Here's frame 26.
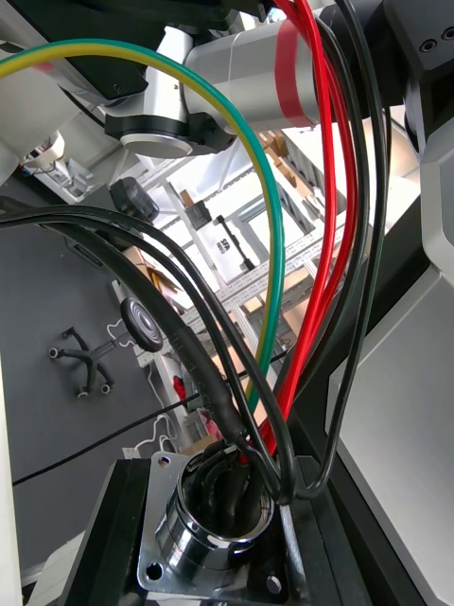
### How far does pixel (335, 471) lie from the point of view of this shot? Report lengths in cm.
Close to 19.1 cm.

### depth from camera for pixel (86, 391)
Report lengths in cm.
Somewhere near 188.3 cm.

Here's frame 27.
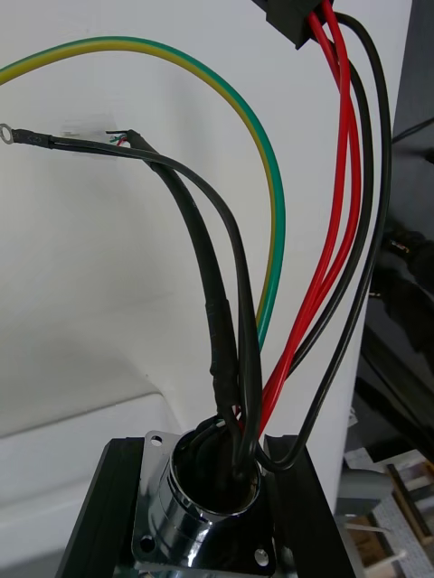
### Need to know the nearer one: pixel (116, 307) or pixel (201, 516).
That would be pixel (201, 516).

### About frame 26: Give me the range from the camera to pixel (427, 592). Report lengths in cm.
That's 15.1 cm.

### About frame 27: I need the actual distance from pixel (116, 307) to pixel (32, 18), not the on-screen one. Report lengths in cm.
They're about 19.1 cm apart.

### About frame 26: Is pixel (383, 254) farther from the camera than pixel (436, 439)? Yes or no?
yes

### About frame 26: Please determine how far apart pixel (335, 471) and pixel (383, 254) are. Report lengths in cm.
I get 12.0 cm.

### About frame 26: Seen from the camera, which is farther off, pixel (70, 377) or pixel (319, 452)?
Pixel (70, 377) sits farther back.

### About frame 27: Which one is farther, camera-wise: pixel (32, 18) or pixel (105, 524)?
Looks like pixel (32, 18).

